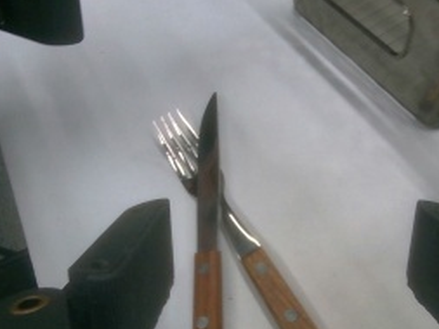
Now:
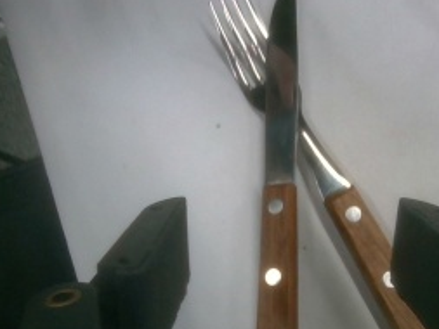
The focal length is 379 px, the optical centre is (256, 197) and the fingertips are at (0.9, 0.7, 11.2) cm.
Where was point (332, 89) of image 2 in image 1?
[248, 172]
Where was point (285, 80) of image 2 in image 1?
[212, 167]
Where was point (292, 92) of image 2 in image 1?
[217, 174]
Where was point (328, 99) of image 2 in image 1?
[245, 180]
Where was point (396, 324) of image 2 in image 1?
out of view
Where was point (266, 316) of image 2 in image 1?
out of view
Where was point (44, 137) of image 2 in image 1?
[30, 228]
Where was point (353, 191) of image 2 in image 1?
[260, 249]
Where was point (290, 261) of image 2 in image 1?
[215, 309]
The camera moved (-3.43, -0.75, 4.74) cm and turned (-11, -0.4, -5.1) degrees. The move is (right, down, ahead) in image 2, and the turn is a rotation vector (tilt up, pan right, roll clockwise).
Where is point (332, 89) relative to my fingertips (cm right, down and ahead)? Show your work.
Match in image 1: (248, 172)
Lens distortion: small
With the camera's turn undone = (248, 172) rotated by (11, 0.4, 5.1) degrees = (256, 97)
Parallax in x = 256 - 332 = -76 px
Pixels from centre = 256 - 256 = 0 px
Depth = (focal length · move right - pixels from centre · move ahead) / parallax = (379 · (-3.43) - 0 · 4.74) / (-76) = (-1299.97 - 0) / (-76) = -1299.97 / (-76) = 17.1 cm
Right of the camera = (x - centre x) · depth / focal length = (332 - 256) · 17.1 / 379 = 3.4 cm
Down from the camera = (y - centre y) · depth / focal length = (89 - 197) · 17.1 / 379 = -4.9 cm
From the fingertips = (right, down, depth) - fingertips = (3.4, -4.9, 17.1) - (0.9, 0.7, 11.2) = (2.5, -5.6, 5.9) cm
Between the fingers? no
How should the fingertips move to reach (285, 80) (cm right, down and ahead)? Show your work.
Match in image 1: (212, 167)
Lens distortion: small
With the camera's turn undone = (212, 167) rotated by (11, 0.4, 5.1) degrees = (219, 88)
Parallax in x = 219 - 285 = -66 px
Pixels from centre = 219 - 256 = -37 px
Depth = (focal length · move right - pixels from centre · move ahead) / parallax = (379 · (-3.43) - (-37) · 4.74) / (-66) = (-1299.97 - (-175.38)) / (-66) = -1124.59 / (-66) = 17.0 cm
Right of the camera = (x - centre x) · depth / focal length = (285 - 256) · 17.0 / 379 = 1.3 cm
Down from the camera = (y - centre y) · depth / focal length = (80 - 197) · 17.0 / 379 = -5.2 cm
From the fingertips = (right, down, depth) - fingertips = (1.3, -5.2, 17.0) - (0.9, 0.7, 11.2) = (0.4, -5.9, 5.8) cm
Between the fingers? no
